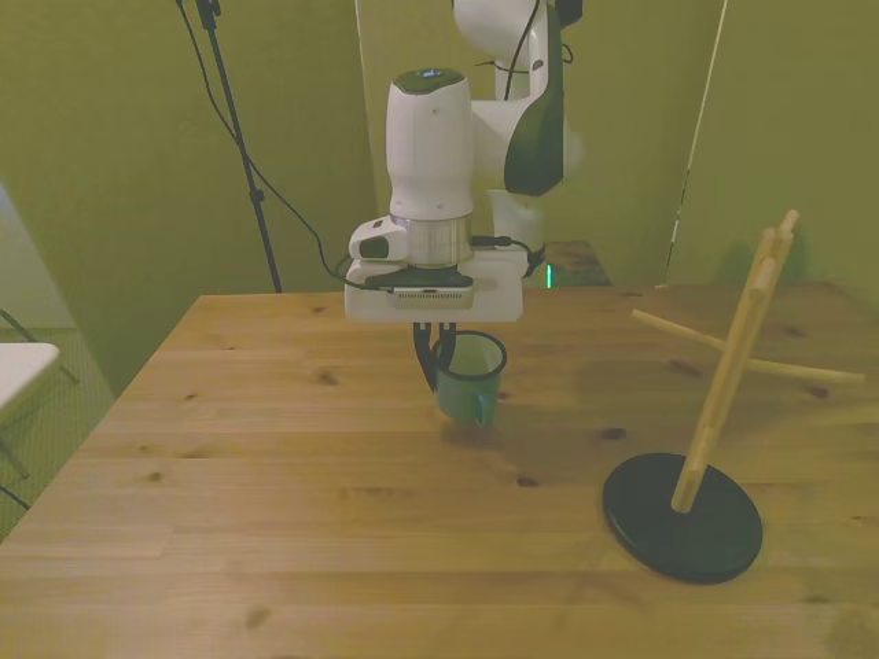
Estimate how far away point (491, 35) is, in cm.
66.2
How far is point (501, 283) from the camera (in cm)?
58.0
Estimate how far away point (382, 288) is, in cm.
58.9
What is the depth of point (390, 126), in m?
0.503
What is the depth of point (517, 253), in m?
0.579
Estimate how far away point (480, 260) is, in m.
0.571
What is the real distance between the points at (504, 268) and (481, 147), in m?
0.127
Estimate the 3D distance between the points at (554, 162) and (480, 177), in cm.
7.9
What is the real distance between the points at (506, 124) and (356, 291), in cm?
23.5
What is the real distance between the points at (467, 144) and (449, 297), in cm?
16.2
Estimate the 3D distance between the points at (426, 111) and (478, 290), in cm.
19.2
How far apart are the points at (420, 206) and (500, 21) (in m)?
0.288
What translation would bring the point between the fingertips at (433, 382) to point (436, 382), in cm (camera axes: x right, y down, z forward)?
0.3, -0.1, -1.3
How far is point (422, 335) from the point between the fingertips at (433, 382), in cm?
7.3
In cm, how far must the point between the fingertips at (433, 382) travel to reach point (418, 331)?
7.9
